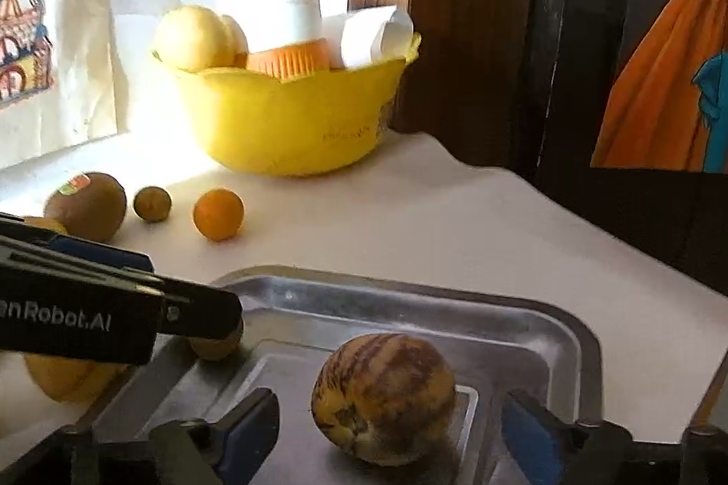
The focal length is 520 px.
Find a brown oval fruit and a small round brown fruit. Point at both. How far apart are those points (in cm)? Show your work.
Brown oval fruit: pixel (382, 398), depth ≈ 14.6 cm
Small round brown fruit: pixel (154, 201), depth ≈ 33.5 cm
Gap across the image ≈ 18.4 cm
Depth gap = 33.5 − 14.6 = 18.9 cm
Distance = √(gap across the image² + depth gap²) = √(18.4² + 18.9²) = 26.4 cm
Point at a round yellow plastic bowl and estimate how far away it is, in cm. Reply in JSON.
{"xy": [254, 122], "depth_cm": 34.4}
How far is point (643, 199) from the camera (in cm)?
75.9
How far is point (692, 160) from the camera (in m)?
0.737
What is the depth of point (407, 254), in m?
0.321
